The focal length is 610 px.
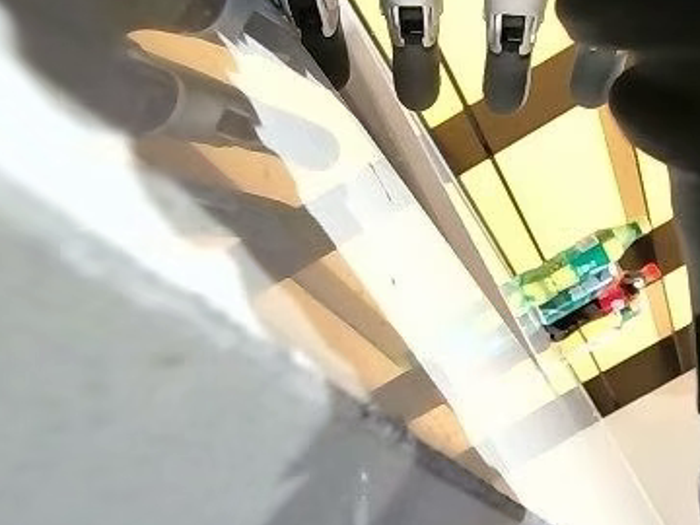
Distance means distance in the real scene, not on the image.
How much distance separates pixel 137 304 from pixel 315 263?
0.024 metres

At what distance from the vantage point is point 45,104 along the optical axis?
55mm

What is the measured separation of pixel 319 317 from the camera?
0.066 meters

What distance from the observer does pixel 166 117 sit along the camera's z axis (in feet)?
0.213

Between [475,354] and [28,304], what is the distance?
0.109 meters

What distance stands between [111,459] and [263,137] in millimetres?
43

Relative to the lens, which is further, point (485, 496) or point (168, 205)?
point (485, 496)

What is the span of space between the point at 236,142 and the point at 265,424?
0.111 ft

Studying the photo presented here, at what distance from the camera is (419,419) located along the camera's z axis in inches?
2.99

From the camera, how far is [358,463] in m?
0.069

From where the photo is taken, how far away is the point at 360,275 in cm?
8.8

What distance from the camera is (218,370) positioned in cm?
5.7

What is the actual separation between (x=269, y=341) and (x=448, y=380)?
5.2cm

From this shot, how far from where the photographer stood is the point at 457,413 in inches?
3.80

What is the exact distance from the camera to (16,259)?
2.10 inches

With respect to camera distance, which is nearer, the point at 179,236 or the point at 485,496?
the point at 179,236

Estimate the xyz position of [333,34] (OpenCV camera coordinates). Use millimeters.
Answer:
(-4, -58, 153)

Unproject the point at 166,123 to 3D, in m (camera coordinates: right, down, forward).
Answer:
(-0.018, -0.014, 0.064)

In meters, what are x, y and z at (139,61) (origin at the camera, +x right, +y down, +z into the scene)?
(-0.021, -0.021, 0.066)
